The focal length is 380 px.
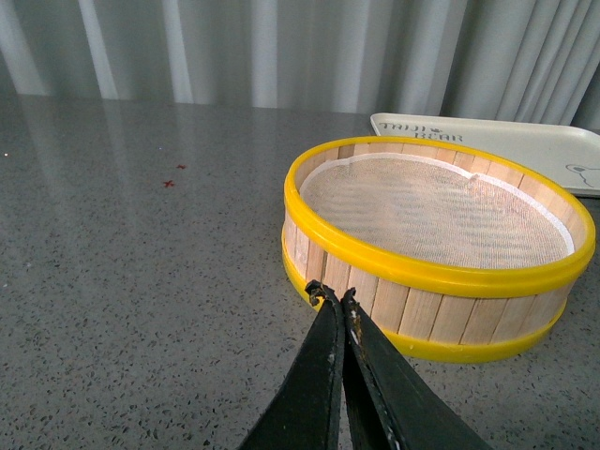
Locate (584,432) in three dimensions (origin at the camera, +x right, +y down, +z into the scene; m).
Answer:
(0.147, 0.104, 0.192)

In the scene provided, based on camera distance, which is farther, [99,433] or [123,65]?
[123,65]

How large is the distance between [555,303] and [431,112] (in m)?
0.551

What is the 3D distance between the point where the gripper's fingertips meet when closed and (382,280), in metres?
0.112

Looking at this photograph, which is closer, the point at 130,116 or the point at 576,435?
the point at 576,435

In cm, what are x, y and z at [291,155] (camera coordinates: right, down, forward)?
(-1.2, -10.2, 50.5)

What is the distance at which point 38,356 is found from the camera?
8.37 inches

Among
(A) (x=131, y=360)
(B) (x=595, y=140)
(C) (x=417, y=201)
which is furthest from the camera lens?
(B) (x=595, y=140)

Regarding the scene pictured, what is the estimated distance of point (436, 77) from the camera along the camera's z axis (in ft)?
2.147

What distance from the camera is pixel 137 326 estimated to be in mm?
235

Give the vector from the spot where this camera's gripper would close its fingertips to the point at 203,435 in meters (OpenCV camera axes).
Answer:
(-0.055, 0.077, 0.077)

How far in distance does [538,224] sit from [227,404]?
0.272 meters

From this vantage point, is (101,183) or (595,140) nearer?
(101,183)

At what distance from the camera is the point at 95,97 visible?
72.4 cm

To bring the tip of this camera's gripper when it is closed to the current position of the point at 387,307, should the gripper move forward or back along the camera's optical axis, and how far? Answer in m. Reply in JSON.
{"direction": "forward", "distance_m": 0.113}

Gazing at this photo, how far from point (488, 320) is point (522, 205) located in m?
0.161

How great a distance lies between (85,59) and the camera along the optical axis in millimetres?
668

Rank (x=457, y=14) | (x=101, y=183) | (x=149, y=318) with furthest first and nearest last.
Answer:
(x=457, y=14) > (x=101, y=183) > (x=149, y=318)

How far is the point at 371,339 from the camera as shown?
8.0 centimetres

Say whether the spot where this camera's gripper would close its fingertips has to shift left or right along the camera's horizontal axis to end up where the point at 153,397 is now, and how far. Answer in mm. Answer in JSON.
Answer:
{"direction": "left", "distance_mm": 86}

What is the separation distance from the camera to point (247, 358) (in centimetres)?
21.9

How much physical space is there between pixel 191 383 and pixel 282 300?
8.4 centimetres

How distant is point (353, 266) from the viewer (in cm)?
21.4

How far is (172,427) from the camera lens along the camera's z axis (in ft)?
0.596

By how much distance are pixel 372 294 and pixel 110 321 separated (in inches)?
6.53

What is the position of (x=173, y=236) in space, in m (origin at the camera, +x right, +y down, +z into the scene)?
(-0.109, 0.005, 0.324)

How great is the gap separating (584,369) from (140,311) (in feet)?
0.921
